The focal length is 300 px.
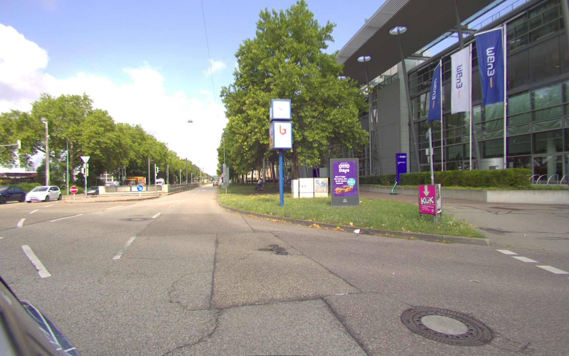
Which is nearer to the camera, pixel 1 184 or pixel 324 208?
pixel 324 208

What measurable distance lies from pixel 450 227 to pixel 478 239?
780 mm

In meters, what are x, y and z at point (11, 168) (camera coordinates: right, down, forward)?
(-38.97, -1.12, 42.86)

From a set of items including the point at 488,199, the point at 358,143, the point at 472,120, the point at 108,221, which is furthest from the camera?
the point at 472,120

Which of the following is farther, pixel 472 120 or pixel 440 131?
pixel 440 131

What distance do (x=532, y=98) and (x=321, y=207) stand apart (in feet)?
47.3

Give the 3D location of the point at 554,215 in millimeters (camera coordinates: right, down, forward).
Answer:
(10388, 1416, 11210)

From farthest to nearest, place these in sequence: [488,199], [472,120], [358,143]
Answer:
[472,120] → [358,143] → [488,199]

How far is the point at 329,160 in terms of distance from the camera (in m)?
24.4

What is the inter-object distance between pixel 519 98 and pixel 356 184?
18737 mm

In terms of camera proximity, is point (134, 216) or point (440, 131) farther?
point (440, 131)

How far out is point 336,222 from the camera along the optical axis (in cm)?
1002

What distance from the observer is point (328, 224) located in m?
10.2

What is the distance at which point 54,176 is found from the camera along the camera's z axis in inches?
1856

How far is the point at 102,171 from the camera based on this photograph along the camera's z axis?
62.2m

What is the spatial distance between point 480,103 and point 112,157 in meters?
62.8

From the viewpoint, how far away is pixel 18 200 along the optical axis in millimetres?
26984

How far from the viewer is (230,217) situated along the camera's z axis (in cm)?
1418

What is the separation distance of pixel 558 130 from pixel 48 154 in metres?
62.1

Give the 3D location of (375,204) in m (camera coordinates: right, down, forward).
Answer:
(4.37, 1.23, 13.62)

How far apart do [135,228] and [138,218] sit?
11.8 feet

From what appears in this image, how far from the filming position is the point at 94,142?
4711 cm

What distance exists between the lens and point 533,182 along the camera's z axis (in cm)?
1586
